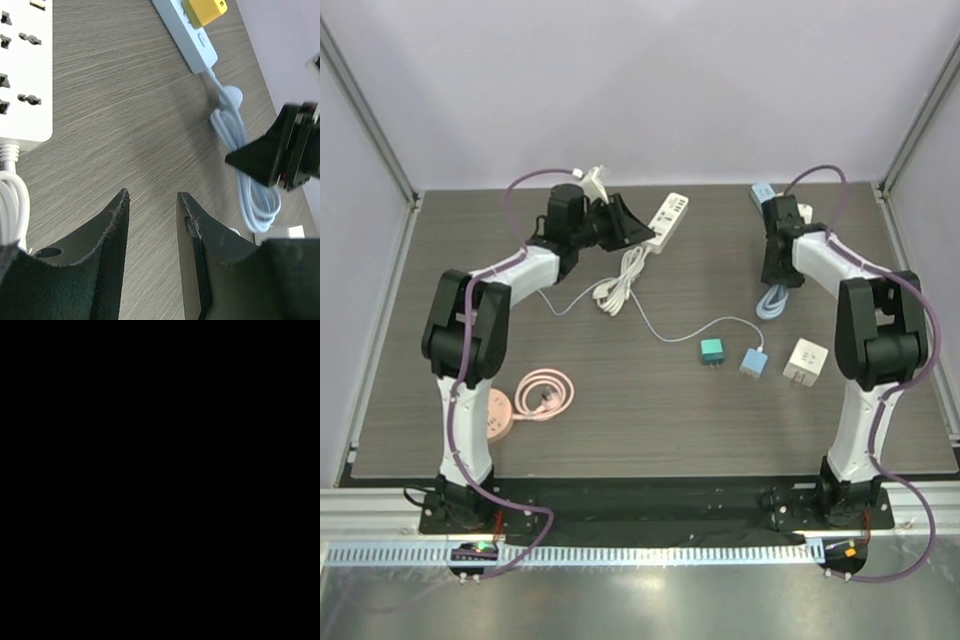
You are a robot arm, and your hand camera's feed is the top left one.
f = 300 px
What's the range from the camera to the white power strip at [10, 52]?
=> 21.3 cm
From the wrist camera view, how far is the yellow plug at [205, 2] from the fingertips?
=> 33.3 cm
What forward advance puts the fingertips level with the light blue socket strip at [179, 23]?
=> 31.0 cm
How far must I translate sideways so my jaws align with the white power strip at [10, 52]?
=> 10.5 cm left
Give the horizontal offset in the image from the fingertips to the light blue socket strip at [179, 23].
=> 3.1 cm right
